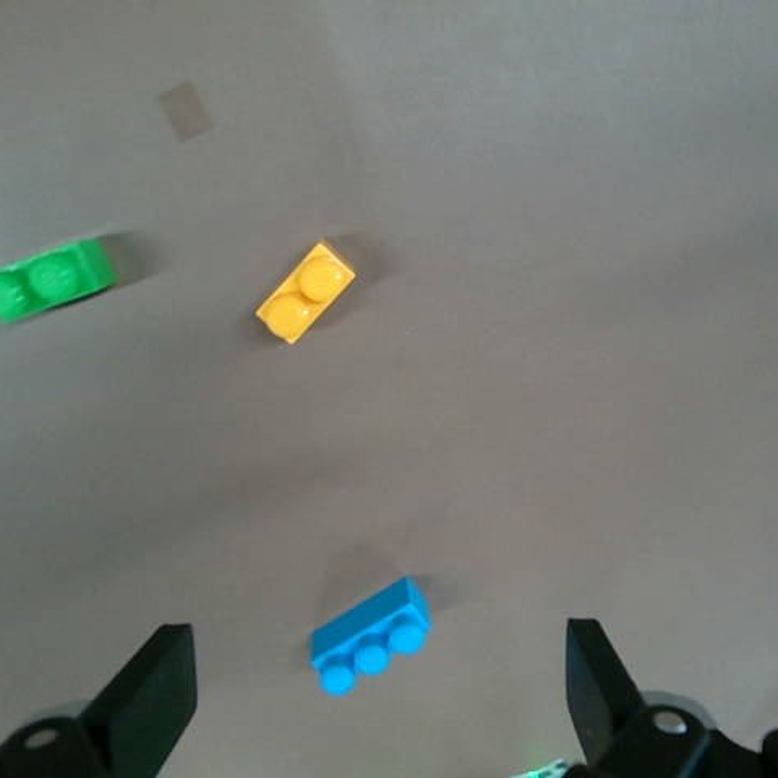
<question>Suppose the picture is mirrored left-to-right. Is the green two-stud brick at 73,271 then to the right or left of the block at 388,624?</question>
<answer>right</answer>
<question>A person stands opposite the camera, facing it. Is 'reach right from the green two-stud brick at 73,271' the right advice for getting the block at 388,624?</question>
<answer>no</answer>
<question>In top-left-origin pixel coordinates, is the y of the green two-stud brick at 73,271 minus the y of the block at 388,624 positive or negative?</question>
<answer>negative</answer>
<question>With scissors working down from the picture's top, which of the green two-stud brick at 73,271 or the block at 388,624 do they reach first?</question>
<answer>the green two-stud brick</answer>
